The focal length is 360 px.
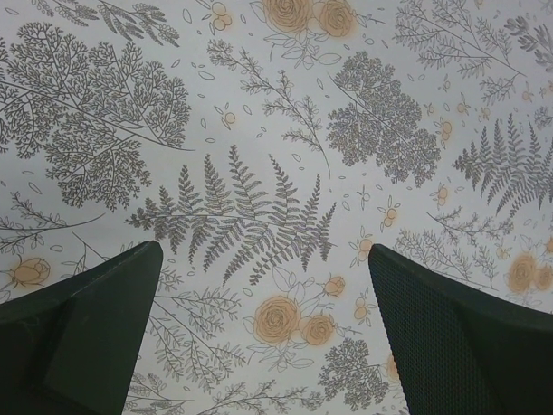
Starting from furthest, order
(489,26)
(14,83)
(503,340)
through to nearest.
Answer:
(489,26) → (14,83) → (503,340)

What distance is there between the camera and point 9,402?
0.065 meters

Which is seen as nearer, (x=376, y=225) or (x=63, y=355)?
(x=63, y=355)

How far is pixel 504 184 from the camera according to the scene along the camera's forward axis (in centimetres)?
36.3

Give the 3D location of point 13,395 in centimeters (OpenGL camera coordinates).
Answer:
(-4.9, -3.5, -6.4)

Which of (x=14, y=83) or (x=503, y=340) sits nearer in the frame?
(x=503, y=340)

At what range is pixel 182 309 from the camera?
0.822ft

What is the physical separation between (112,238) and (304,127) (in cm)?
15.7

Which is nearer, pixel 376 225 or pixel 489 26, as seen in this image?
pixel 376 225

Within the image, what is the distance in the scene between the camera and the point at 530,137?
0.369 meters

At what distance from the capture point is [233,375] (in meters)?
0.272

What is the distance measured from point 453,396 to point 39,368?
9.2 centimetres

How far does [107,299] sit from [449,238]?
323 millimetres

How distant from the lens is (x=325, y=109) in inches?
10.84

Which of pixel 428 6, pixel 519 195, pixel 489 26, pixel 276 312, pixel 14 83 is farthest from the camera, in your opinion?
pixel 519 195

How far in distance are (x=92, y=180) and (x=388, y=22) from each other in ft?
0.836

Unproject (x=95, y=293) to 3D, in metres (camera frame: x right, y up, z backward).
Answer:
(-0.049, -0.023, -0.094)

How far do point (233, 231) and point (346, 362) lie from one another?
16.0 centimetres

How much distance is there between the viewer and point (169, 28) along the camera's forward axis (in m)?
0.225

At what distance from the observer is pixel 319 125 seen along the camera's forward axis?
275mm

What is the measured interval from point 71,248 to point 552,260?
484mm

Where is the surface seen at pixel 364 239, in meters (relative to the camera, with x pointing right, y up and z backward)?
(0.074, -0.027, -0.304)

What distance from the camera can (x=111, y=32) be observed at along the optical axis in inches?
8.38
